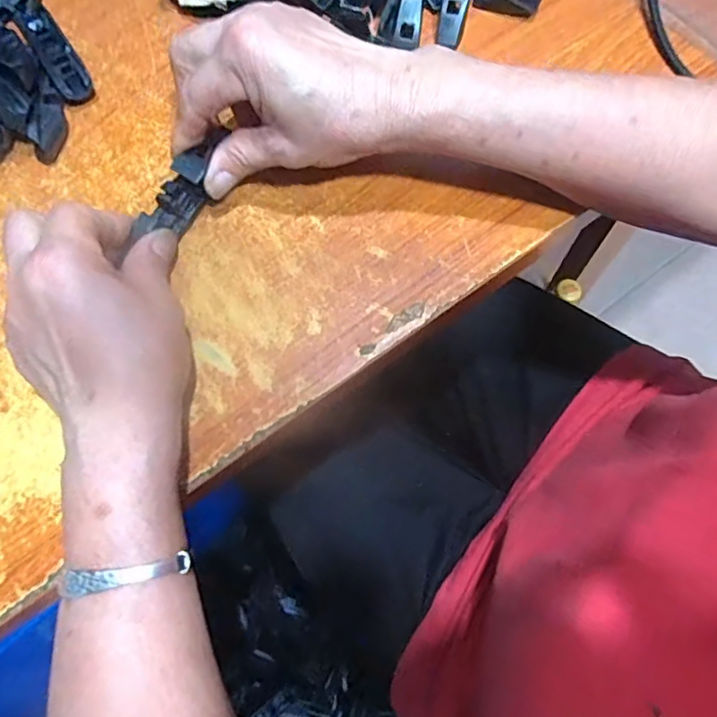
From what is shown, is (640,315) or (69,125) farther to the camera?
(640,315)

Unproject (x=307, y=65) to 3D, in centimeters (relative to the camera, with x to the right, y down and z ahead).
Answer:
(-2.3, -13.4, 25.6)

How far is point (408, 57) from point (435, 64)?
0.043 ft

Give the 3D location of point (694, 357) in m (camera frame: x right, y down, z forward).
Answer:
(0.529, -0.002, 0.881)

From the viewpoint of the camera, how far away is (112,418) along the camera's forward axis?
0.789 ft

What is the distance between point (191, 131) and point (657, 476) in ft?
0.940

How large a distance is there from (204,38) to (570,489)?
0.314 metres

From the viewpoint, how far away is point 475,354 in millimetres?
482

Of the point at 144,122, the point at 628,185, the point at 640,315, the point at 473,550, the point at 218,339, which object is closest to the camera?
the point at 628,185

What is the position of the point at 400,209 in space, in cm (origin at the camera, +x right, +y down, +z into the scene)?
(2.4, -8.6, 32.4)

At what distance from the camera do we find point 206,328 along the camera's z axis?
0.309 metres

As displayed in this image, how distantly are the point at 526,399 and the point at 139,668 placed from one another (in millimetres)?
345

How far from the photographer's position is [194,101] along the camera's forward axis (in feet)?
0.901

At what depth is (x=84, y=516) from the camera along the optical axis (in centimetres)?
23.0

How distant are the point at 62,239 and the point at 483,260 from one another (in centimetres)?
20.9

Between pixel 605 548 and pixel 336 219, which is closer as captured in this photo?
pixel 605 548

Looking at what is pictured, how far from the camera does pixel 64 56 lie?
0.357 meters

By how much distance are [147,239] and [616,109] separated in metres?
0.242

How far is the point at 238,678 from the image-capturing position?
673 mm

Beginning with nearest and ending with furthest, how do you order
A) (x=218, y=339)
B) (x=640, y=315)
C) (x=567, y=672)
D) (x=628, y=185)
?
1. (x=567, y=672)
2. (x=628, y=185)
3. (x=218, y=339)
4. (x=640, y=315)

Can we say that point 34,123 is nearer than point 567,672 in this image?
No

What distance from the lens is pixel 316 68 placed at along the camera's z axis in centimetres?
25.7

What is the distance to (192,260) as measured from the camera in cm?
32.3
